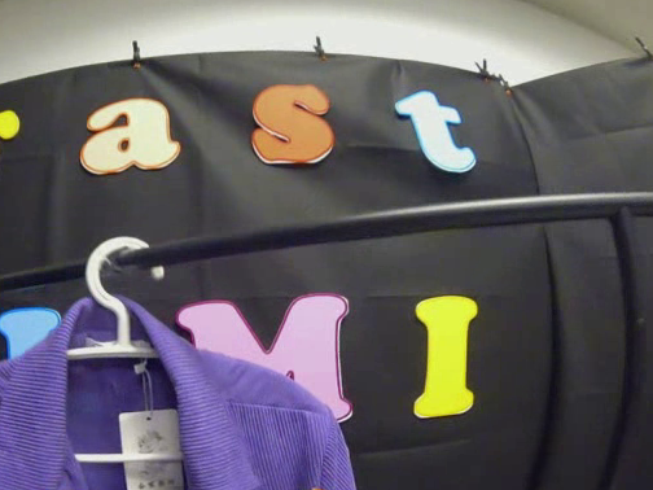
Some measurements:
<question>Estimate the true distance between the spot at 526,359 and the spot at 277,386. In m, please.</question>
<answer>Around 0.847 m.</answer>
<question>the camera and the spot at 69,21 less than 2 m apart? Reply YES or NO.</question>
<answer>YES.</answer>
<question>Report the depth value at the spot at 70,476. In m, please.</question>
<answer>Around 0.180 m.</answer>
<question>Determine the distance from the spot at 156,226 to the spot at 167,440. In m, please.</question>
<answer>Around 0.593 m.</answer>
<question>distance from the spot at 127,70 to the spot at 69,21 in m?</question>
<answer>Around 0.787 m.</answer>
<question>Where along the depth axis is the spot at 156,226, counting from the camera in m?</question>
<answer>Around 0.755 m.</answer>
